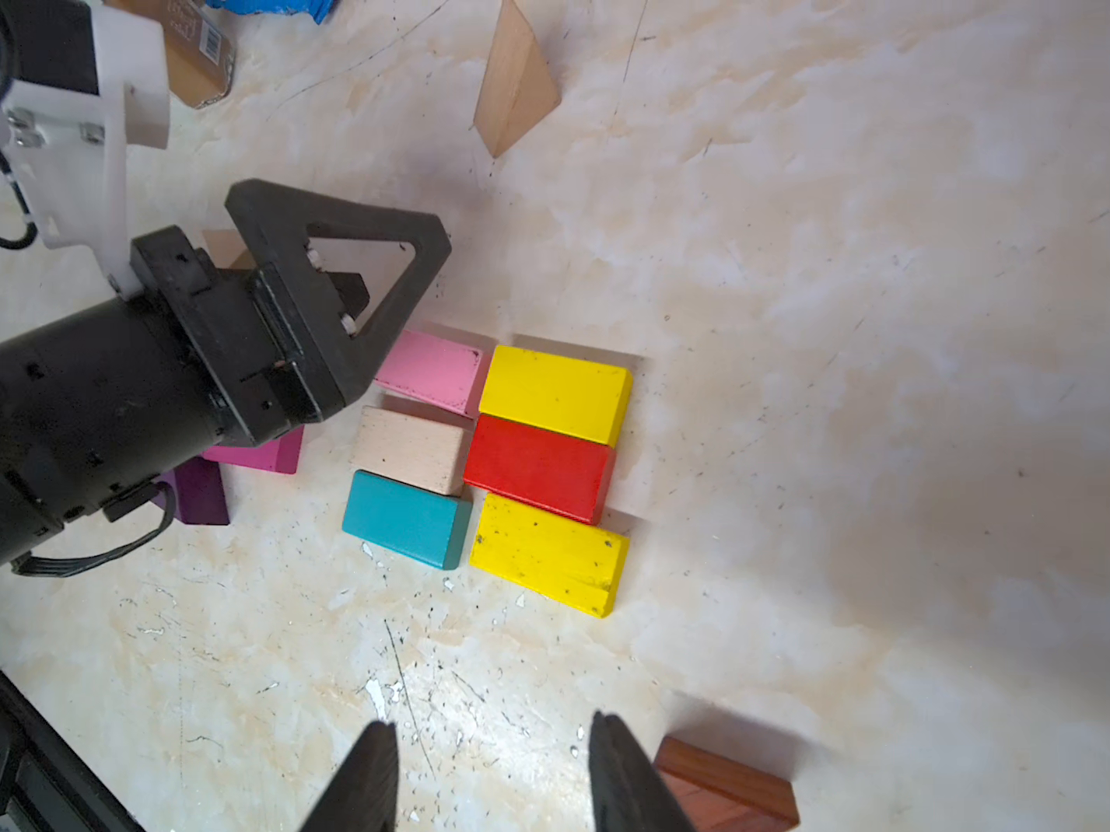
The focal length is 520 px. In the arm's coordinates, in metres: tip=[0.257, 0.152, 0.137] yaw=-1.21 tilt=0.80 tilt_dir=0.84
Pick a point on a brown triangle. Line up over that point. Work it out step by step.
Brown triangle: pixel (727, 795)
Going straight down, the gripper lands at: (630, 656)
Offset right in the picture ≈ 0.034 m
Offset up in the picture ≈ -0.033 m
Picture right, in the arm's axes = (cos(yaw), sin(yaw)) = (cos(-1.21), sin(-1.21)) = (0.353, -0.936)
Picture up, in the arm's axes = (-sin(yaw), cos(yaw)) = (0.936, 0.353)
Move = offset right · picture right + offset up · picture up = 0.034 · (0.353, -0.936) + (-0.033) · (0.936, 0.353) = (-0.019, -0.043) m
New position = tip + move = (0.257, 0.152) + (-0.019, -0.043) = (0.238, 0.109) m
Length of the move = √((-0.019)² + (-0.043)²) = 0.047 m
Lined up to begin with (within 0.02 m)? 0.047 ≥ 0.02, so no
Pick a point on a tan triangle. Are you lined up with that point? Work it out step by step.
Tan triangle: pixel (512, 82)
Going straight down, the gripper lands at: (630, 656)
Offset right in the picture ≈ -0.034 m
Offset up in the picture ≈ 0.236 m
Picture right, in the arm's axes = (cos(yaw), sin(yaw)) = (cos(-1.21), sin(-1.21)) = (0.353, -0.936)
Picture up, in the arm's axes = (-sin(yaw), cos(yaw)) = (0.936, 0.353)
Move = offset right · picture right + offset up · picture up = -0.034 · (0.353, -0.936) + 0.236 · (0.936, 0.353) = (0.209, 0.115) m
New position = tip + move = (0.257, 0.152) + (0.209, 0.115) = (0.466, 0.267) m
Length of the move = √(0.209² + 0.115²) = 0.239 m
Lined up (within 0.02 m)? 0.239 ≥ 0.02, so no
